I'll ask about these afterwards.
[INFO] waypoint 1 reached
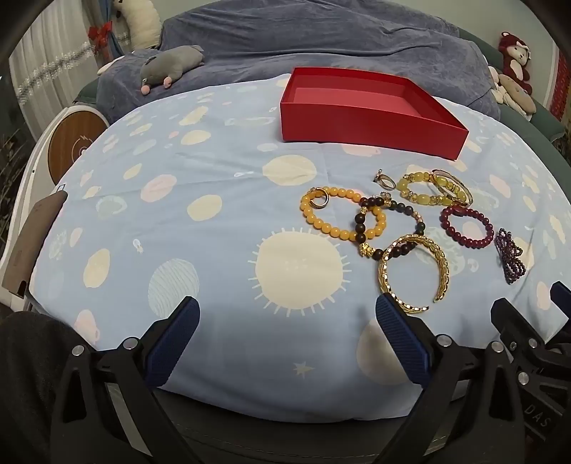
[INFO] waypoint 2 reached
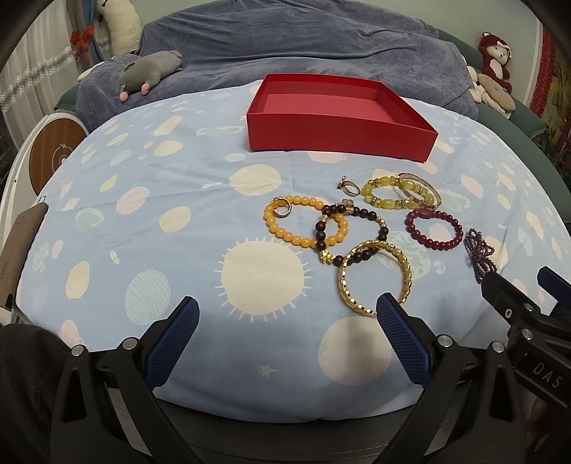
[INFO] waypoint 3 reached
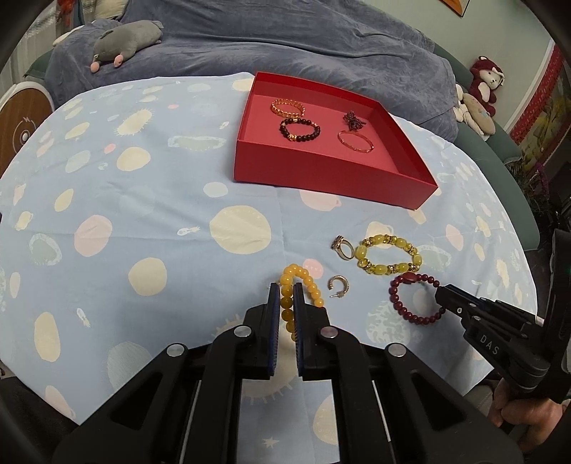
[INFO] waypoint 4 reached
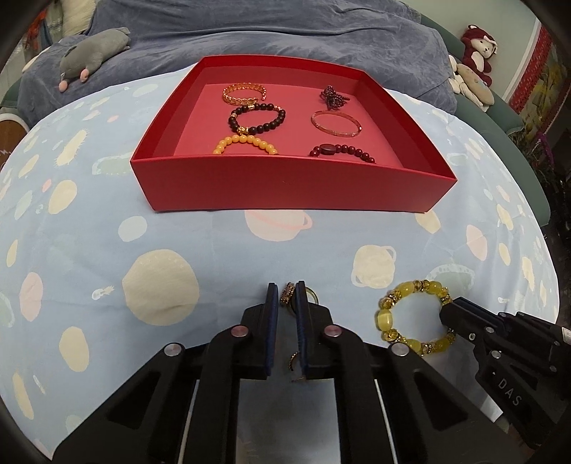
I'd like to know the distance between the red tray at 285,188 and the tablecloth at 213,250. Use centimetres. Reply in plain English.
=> A straight line from the red tray at 285,188 to the tablecloth at 213,250 would be 6.0 cm long.
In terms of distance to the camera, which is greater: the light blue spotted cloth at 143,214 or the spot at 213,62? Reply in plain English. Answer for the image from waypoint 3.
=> Looking at the light blue spotted cloth at 143,214 and the spot at 213,62, the one further back is the spot at 213,62.
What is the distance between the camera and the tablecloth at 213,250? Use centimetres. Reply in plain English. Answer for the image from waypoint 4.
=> The camera sees the tablecloth at 213,250 at a depth of 13.4 cm.
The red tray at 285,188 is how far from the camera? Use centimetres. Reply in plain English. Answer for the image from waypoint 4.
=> Seen from the camera, the red tray at 285,188 lies at a depth of 13.7 cm.
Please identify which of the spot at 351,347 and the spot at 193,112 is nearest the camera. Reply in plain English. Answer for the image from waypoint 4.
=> Looking at the spot at 351,347 and the spot at 193,112, what sits nearer the lens is the spot at 351,347.
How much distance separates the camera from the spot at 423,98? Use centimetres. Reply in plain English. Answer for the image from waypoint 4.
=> The spot at 423,98 sits 75.5 cm from the camera.
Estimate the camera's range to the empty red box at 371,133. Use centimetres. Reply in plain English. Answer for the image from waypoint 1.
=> Looking through the camera, the empty red box at 371,133 is about 22.0 cm away.
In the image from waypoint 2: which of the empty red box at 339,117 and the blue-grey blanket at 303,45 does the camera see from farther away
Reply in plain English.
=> Between the blue-grey blanket at 303,45 and the empty red box at 339,117, the one that lies farther from the camera is the blue-grey blanket.
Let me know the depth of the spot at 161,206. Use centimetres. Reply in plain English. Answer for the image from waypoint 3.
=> The distance from the camera to the spot at 161,206 is 18.1 cm.
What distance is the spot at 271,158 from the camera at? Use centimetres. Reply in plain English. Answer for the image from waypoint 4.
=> The distance from the camera to the spot at 271,158 is 11.4 cm.
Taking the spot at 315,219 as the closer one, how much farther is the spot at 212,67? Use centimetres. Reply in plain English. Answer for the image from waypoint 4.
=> Measured from the camera, the spot at 212,67 sits behind the spot at 315,219 by 7.6 cm.
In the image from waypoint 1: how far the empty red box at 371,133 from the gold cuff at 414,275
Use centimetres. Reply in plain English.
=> The direct distance between the empty red box at 371,133 and the gold cuff at 414,275 works out to 16.7 cm.
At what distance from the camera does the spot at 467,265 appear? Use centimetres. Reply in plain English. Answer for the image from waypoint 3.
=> The distance between the camera and the spot at 467,265 comes out to 23.4 cm.
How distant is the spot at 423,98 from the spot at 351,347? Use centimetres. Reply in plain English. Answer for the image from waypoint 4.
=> Between the spot at 351,347 and the spot at 423,98, the distance is 115.3 cm.
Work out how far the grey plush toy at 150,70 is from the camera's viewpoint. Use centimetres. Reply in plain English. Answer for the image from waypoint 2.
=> The grey plush toy at 150,70 has a depth from the camera of 69.1 cm.
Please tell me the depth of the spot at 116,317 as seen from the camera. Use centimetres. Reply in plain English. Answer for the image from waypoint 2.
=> From the lens, the spot at 116,317 is about 12.9 cm away.
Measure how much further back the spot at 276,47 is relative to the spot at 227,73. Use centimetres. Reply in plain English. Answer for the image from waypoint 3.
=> The depth gap between the spot at 227,73 and the farther spot at 276,47 is 9.9 cm.
